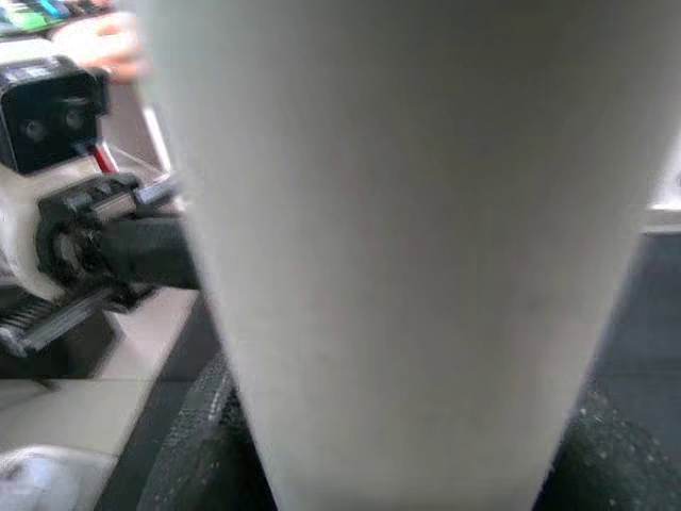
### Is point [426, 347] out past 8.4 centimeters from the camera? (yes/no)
no

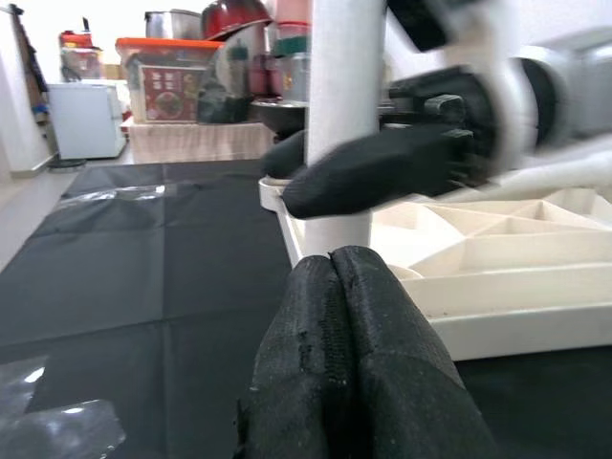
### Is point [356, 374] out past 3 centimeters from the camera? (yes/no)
yes

